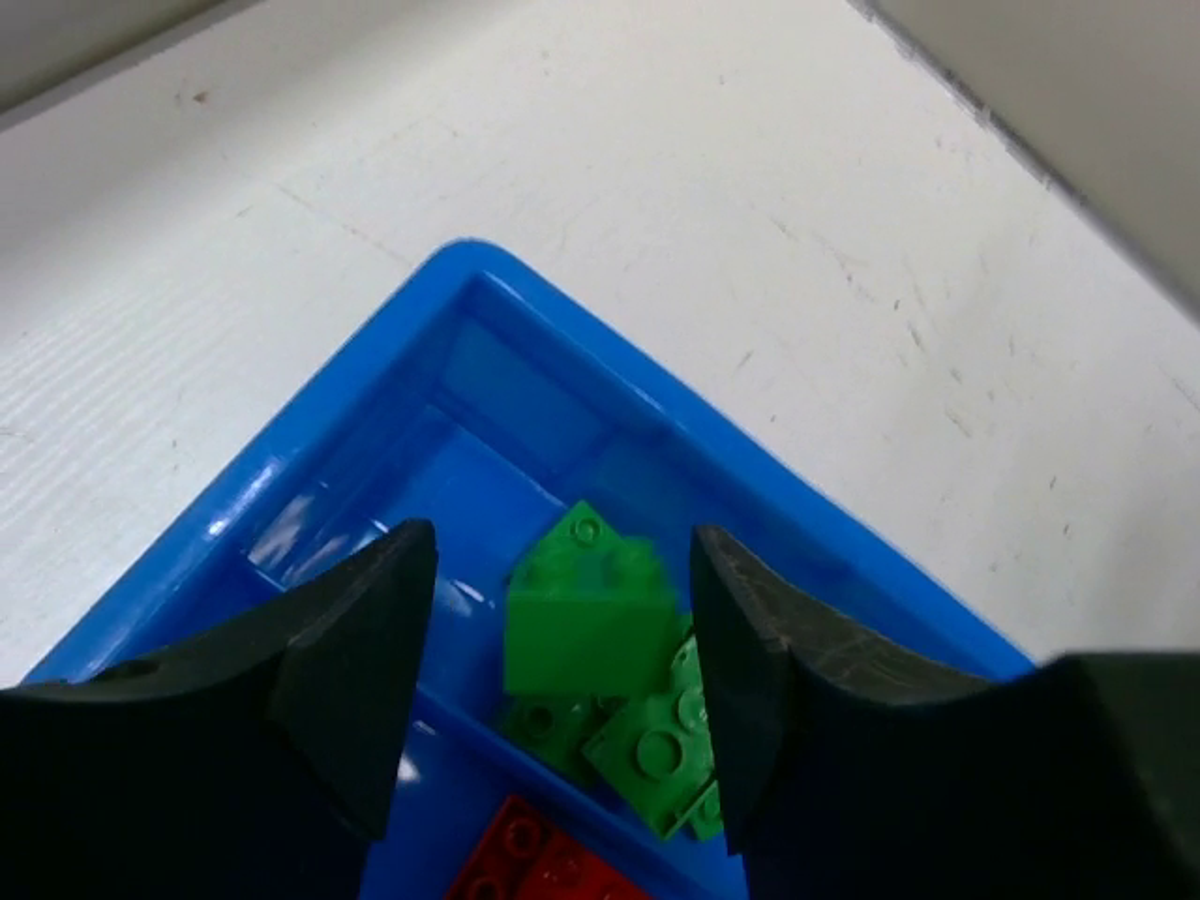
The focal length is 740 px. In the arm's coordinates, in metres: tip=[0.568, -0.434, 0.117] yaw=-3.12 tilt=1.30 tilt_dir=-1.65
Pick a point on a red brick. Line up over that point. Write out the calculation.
Red brick: at (544, 863)
Spot straight below the gripper: (472, 616)
Gap right in the picture ≈ 0.020 m
Gap up in the picture ≈ -0.066 m
Picture right, in the arm's axes = (cos(yaw), sin(yaw)) = (cos(-3.12), sin(-3.12)) = (-1.000, -0.022)
Picture up, in the arm's axes = (-sin(yaw), cos(yaw)) = (0.022, -1.000)
Move = gap right × picture right + gap up × picture up = 0.020 × (-1.000, -0.022) + (-0.066) × (0.022, -1.000) = (-0.021, 0.066) m
Goal = tip + move = (0.568, -0.434) + (-0.021, 0.066) = (0.547, -0.368) m
Length of the move = √((-0.021)² + 0.066²) = 0.069 m
Lined up to begin with (within 0.02 m)? 0.069 ≥ 0.02, so no
